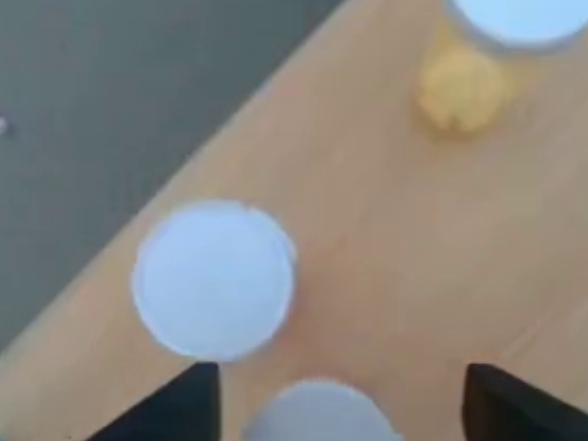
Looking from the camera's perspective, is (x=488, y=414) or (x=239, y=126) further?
(x=239, y=126)

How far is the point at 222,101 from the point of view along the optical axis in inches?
47.97

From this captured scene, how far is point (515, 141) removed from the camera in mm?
170

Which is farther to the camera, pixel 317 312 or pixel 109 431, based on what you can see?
pixel 317 312

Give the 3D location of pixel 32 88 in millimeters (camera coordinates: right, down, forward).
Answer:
(-480, -240, 1256)

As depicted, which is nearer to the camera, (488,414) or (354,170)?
(488,414)

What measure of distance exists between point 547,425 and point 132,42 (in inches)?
49.68

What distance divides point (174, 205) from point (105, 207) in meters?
1.08

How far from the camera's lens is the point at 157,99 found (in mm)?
1231

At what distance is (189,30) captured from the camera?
4.078 feet

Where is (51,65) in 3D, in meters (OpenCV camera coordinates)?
(-0.445, -0.281, 1.260)

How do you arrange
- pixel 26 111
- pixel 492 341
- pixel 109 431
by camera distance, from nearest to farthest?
pixel 109 431
pixel 492 341
pixel 26 111

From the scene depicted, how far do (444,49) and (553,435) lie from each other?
0.10 m

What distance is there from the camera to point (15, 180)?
123.2cm

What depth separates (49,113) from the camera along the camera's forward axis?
1.25 meters

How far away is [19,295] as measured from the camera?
1199 millimetres

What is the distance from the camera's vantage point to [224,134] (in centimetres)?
17.4

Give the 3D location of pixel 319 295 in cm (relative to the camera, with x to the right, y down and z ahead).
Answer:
(0.6, 1.9, 16.6)

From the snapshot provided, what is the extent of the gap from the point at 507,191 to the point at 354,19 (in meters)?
0.06

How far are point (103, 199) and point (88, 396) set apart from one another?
1.09 meters

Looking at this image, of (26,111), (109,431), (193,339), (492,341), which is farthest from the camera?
(26,111)

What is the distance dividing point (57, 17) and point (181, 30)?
9.32 inches

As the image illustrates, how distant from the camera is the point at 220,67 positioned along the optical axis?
1227 mm
